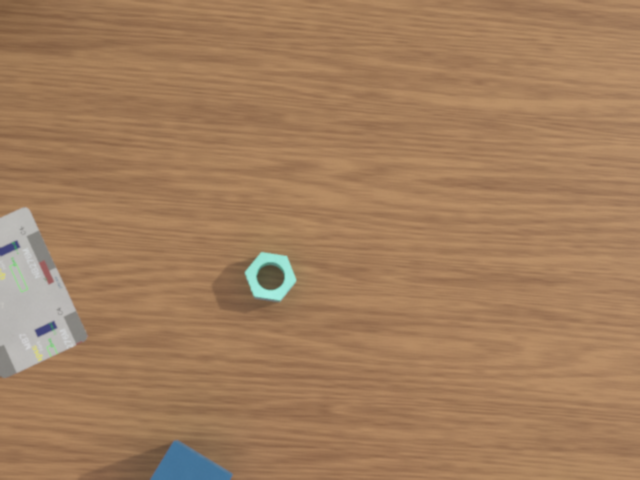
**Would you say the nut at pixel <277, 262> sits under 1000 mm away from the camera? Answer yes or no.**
yes

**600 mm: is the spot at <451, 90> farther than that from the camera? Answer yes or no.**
yes

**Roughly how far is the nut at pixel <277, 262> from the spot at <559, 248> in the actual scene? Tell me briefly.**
Approximately 168 mm.

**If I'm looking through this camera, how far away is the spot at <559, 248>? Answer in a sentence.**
I'd estimate 774 mm.

